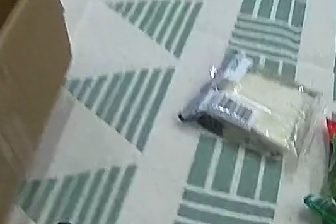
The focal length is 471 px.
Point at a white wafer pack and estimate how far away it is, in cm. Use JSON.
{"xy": [261, 108], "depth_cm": 28.1}
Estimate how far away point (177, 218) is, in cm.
24.7
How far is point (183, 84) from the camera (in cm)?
30.5
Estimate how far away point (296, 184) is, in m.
0.274
